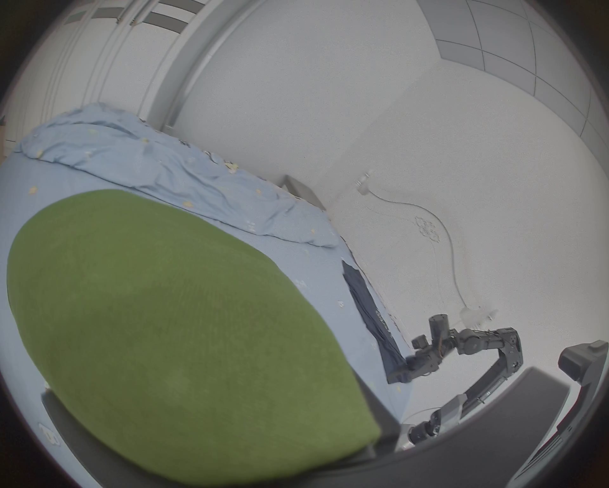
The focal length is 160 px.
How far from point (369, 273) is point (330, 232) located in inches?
18.45

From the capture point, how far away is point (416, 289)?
0.93 metres

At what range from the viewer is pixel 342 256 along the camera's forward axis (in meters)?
1.10

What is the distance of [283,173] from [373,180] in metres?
0.89

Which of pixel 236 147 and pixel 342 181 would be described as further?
pixel 342 181

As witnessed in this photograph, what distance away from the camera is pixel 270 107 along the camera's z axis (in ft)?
3.61

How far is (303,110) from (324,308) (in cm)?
155.7

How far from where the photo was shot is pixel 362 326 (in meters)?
0.68

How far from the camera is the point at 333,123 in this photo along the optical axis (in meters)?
1.39

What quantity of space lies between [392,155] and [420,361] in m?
1.48

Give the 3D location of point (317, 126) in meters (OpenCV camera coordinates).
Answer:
(0.124, -1.126, 1.373)

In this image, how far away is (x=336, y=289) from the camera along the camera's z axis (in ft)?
2.46

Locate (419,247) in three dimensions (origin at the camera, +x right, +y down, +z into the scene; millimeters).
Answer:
(775, 18, 971)

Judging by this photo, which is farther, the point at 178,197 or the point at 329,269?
the point at 329,269

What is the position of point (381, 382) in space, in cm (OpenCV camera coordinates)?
(30.0, 53.8, 48.8)

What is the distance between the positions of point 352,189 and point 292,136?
2.448 feet

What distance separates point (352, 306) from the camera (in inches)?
29.16

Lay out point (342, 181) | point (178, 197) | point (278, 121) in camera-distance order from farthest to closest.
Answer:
point (342, 181) → point (278, 121) → point (178, 197)

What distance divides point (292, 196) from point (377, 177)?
793 millimetres

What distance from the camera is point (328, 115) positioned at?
51.63 inches

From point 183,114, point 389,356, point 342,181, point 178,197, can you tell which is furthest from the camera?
point 342,181

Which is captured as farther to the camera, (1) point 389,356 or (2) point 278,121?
(2) point 278,121

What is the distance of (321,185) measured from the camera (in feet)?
5.95
